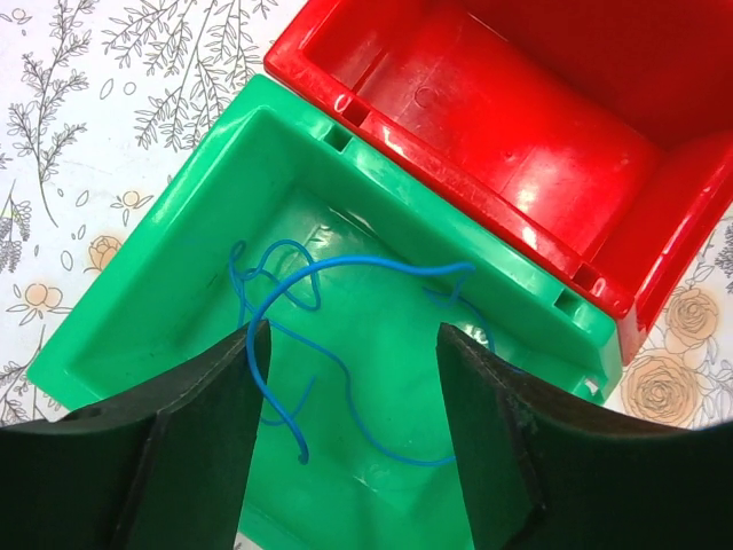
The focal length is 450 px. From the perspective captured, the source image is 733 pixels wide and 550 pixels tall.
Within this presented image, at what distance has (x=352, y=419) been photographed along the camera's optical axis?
0.212 meters

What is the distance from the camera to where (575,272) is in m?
0.141

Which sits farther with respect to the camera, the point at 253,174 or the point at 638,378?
the point at 638,378

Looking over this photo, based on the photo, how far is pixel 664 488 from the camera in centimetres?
4.6

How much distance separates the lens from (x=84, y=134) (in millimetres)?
218

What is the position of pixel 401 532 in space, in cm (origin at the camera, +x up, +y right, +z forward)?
(-10.9, 1.9, 19.2)

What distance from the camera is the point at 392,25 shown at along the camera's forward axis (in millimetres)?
198

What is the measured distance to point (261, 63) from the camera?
223 mm

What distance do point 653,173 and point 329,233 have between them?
16.2 cm

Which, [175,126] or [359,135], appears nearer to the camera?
[359,135]

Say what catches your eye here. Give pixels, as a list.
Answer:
- thin blue cable [389,262]

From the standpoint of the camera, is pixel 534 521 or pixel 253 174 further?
pixel 253 174

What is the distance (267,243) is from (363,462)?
0.370 feet

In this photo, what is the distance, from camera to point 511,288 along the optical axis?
0.145 metres

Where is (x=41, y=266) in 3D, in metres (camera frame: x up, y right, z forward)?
(0.006, -0.152, 0.214)

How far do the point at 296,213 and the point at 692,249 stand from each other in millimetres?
172

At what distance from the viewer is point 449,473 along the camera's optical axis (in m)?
0.209

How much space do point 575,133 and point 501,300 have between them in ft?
0.362
